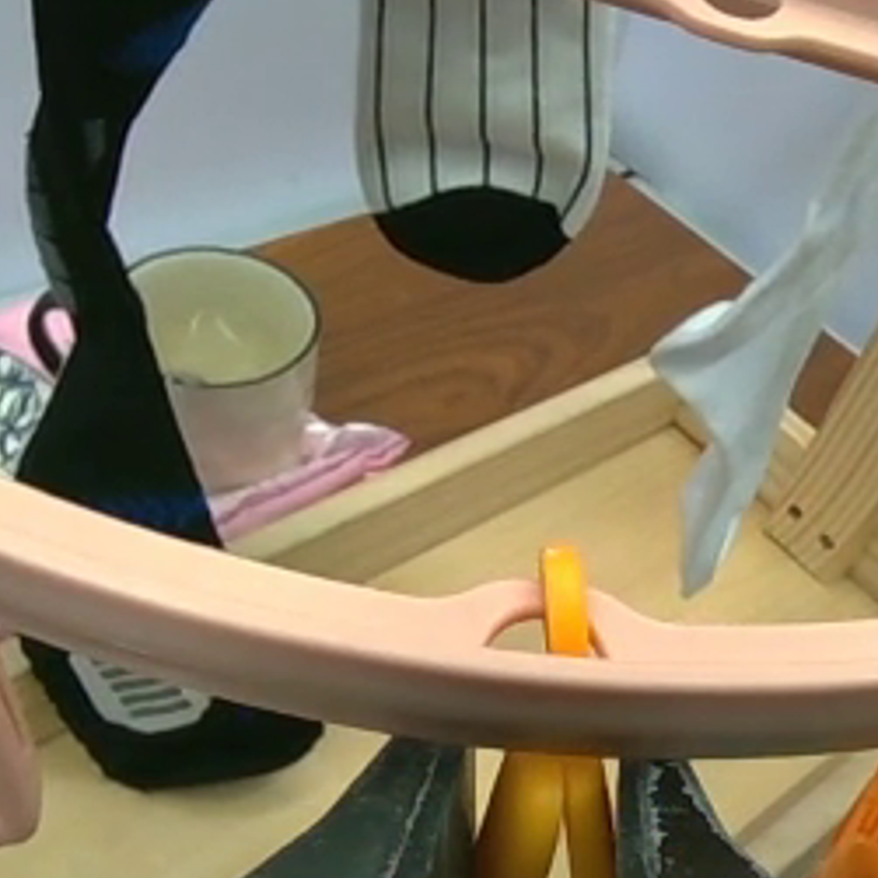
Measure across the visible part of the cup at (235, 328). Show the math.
Real span ≈ 10.3 cm
Endpoints: (210, 251), (283, 470)
Apparent span = sqrt((283 - 210)^2 + (470 - 251)^2) = 231 px
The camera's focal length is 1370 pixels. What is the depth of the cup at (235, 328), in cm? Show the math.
Depth = focal length * real span / apparent span = 1370 * 10.3 / 231 = 61.1 cm
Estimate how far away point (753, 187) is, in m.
0.925
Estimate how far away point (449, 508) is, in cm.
61.8
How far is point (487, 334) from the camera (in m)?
0.760
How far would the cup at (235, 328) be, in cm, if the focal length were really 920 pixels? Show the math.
Depth = focal length * real span / apparent span = 920 * 10.3 / 231 = 41.0 cm
